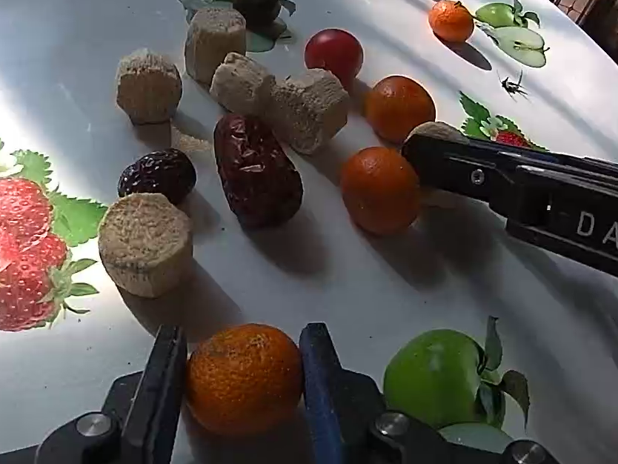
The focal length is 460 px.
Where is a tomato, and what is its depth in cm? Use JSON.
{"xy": [333, 48], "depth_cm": 20.9}
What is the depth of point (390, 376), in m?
0.139
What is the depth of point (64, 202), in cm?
15.4
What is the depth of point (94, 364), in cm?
12.3
